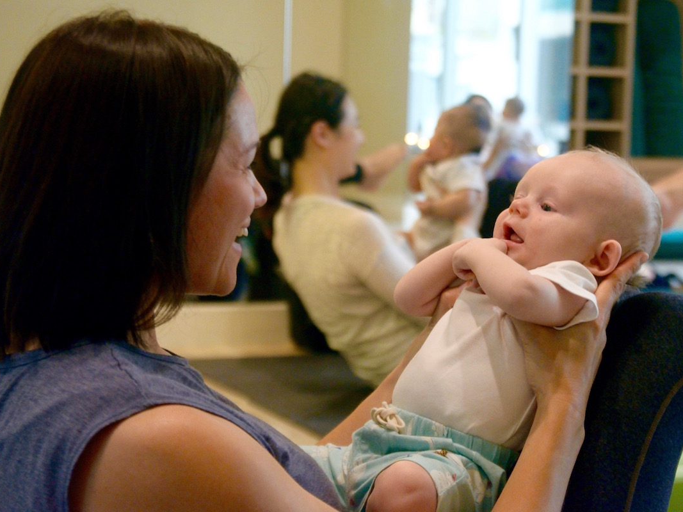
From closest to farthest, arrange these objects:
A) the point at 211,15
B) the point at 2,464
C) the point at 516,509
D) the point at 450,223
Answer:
the point at 2,464 → the point at 516,509 → the point at 211,15 → the point at 450,223

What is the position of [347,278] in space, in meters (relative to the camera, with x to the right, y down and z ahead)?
(0.02, 0.07, 2.53)

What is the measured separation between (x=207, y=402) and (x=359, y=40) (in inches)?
113

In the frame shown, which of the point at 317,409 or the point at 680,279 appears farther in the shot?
the point at 680,279

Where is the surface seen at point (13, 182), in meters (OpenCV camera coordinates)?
(-0.31, -0.07, 0.72)

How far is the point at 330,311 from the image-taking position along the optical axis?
8.69 ft

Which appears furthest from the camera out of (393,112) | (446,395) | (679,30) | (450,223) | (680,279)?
(679,30)

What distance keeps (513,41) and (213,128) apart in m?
3.82

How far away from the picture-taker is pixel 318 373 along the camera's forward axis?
326 cm

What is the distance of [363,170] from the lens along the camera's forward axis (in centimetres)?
358

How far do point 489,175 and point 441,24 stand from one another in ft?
5.90

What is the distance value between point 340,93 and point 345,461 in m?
1.96

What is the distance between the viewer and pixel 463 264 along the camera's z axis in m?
1.00

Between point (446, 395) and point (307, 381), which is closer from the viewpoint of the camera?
point (446, 395)

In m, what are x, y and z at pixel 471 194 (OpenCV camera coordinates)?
(0.45, -0.21, 2.61)

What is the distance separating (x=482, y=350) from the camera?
1.00 metres

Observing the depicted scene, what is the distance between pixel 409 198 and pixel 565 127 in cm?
131

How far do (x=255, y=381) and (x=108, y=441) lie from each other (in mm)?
2522

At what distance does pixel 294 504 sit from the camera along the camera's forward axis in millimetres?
715

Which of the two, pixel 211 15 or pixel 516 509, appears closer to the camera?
pixel 516 509

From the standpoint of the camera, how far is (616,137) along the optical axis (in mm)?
5573

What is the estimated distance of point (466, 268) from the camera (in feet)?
3.33

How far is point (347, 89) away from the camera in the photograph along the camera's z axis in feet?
9.37
